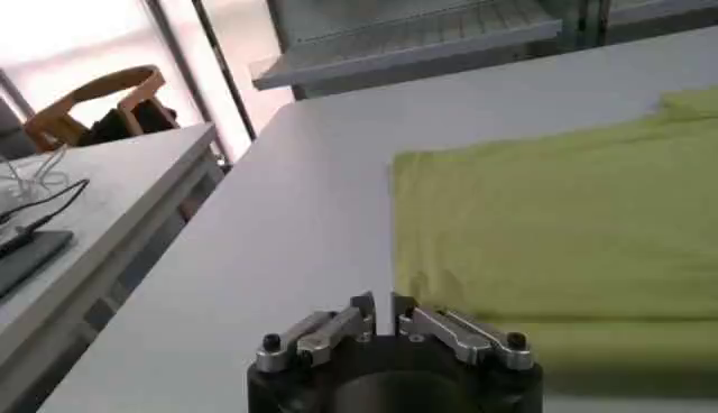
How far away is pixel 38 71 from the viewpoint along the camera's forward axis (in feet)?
4.935

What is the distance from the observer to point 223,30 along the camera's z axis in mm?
1299

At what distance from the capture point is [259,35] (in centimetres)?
130.4

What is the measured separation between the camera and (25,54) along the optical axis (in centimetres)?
148.4

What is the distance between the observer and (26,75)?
151.1 centimetres

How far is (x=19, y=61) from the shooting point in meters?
1.494

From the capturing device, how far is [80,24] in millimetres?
1448

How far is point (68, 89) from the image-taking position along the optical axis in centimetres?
153.5

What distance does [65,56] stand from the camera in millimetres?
1496
